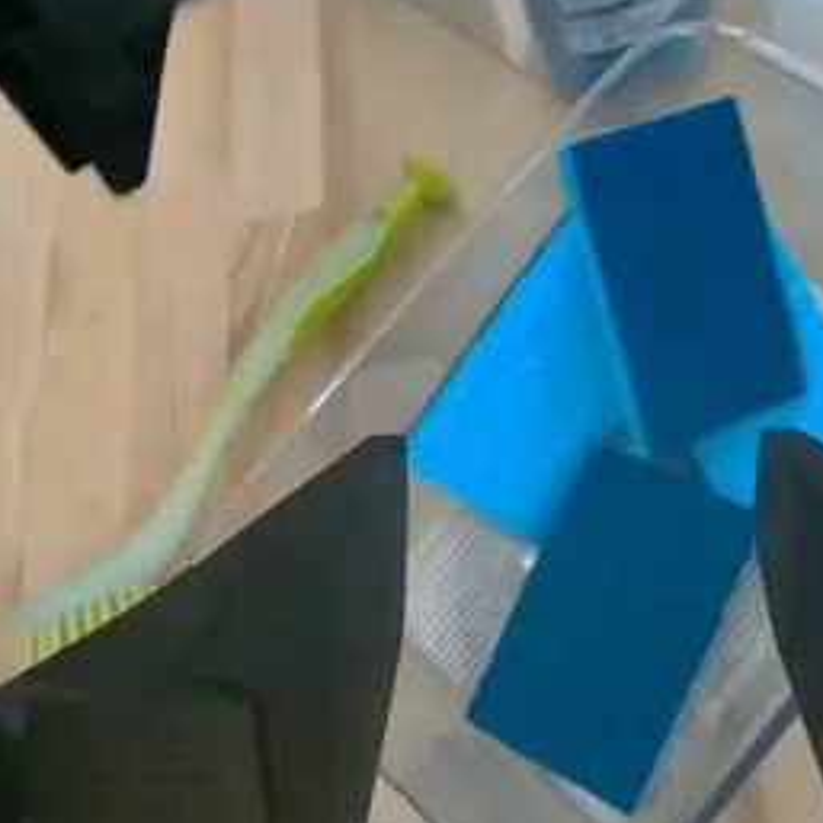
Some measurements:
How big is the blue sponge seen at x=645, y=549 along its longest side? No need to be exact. Approx. 10 cm.
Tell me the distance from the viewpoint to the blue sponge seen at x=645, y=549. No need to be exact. Approx. 35 cm.
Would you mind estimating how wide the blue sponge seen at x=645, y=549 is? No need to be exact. Approx. 6 cm.
